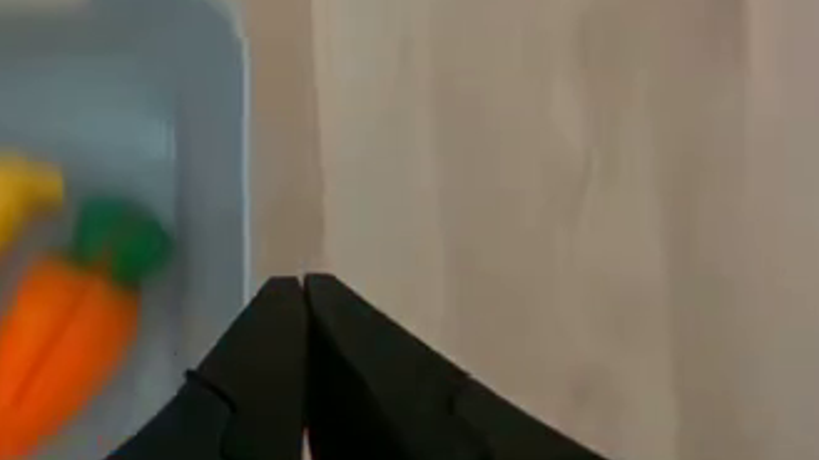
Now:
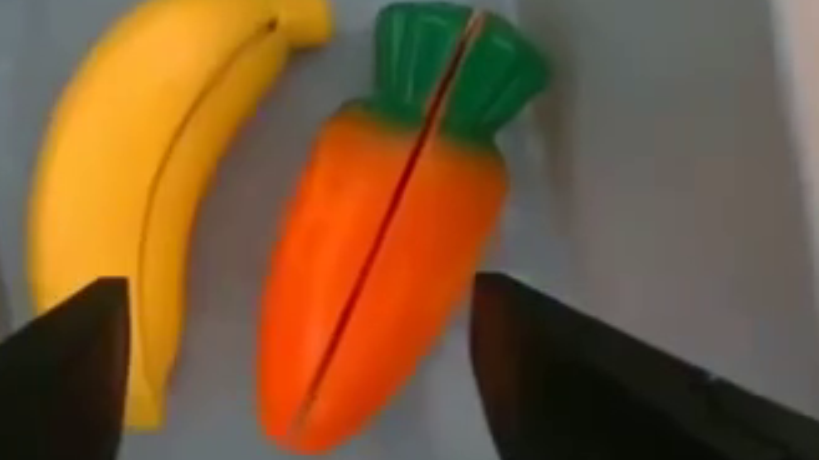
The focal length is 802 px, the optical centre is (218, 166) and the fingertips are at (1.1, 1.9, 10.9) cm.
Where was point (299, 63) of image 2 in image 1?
[38, 210]
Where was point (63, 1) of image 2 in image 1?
out of view
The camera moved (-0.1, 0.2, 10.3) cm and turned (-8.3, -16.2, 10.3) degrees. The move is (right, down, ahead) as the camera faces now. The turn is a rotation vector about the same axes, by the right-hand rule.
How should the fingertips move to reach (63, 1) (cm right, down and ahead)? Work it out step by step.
Match in image 1: out of view, so can't triangulate
Depth by eye ≈ 18.4 cm
Right of the camera = (x - centre x) * depth / focal length = (63 - 218) * 18.4 / 802 = -3.6 cm
Down from the camera = (y - centre y) * depth / focal length = (1 - 166) * 18.4 / 802 = -3.8 cm
From the fingertips = (right, down, depth) - fingertips = (-3.6, -3.8, 18.4) - (1.1, 1.9, 10.9) = (-4.7, -5.7, 7.5) cm
Between the fingers? no
